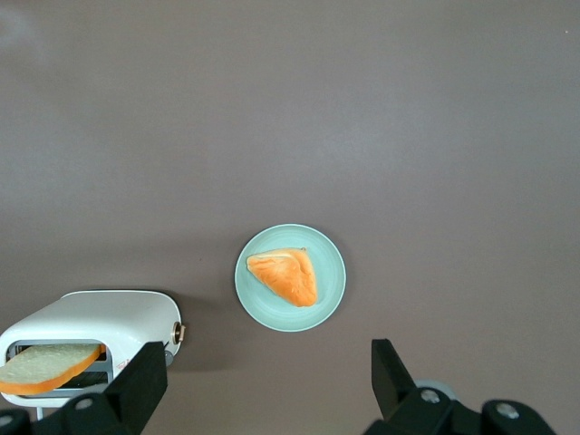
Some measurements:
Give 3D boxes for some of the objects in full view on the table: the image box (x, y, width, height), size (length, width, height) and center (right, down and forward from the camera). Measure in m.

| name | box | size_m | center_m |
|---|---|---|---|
| turquoise plate | [235, 224, 111, 108] | [0.199, 0.194, 0.018] | [0.002, 0.111, 0.647] |

